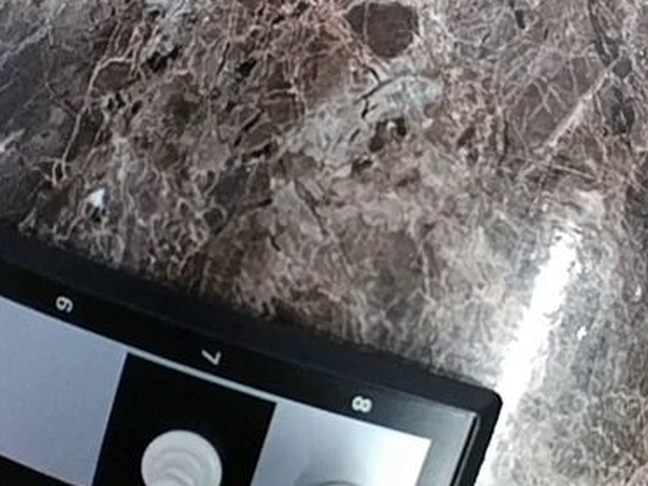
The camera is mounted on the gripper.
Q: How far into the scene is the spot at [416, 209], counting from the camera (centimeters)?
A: Approx. 13.7 cm
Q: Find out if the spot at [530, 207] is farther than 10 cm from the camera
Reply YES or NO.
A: YES
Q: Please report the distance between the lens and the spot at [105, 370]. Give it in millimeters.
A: Approx. 113 mm
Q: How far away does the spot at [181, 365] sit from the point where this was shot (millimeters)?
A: Approx. 114 mm
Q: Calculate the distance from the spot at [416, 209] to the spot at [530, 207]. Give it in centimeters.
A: Approx. 2.9 cm
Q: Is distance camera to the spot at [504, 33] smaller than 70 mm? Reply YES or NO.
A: NO
